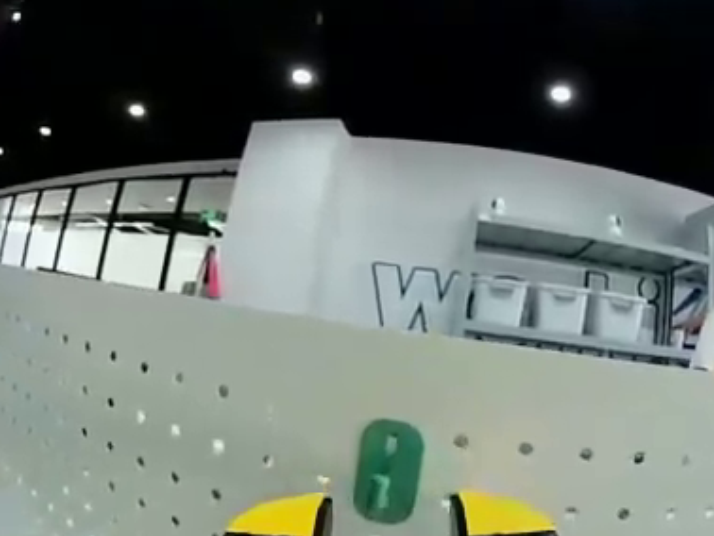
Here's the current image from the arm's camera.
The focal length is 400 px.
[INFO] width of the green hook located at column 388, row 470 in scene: 2.6 centimetres
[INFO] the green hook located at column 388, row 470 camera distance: 14.9 centimetres
